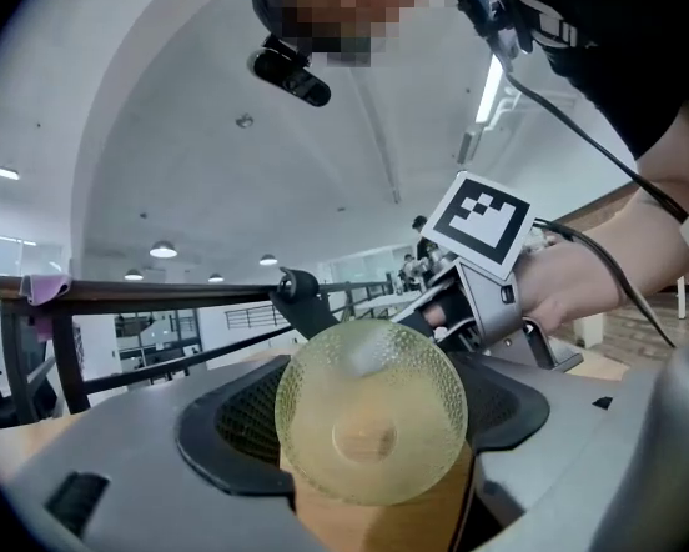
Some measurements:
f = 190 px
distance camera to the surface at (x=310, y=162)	10.3ft
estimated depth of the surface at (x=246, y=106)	5.9ft
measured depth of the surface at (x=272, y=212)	14.6ft
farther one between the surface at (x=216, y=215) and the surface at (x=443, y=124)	the surface at (x=216, y=215)
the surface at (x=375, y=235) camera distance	17.5ft
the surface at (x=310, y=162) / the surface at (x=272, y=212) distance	6.0ft
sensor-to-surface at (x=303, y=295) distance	3.0ft
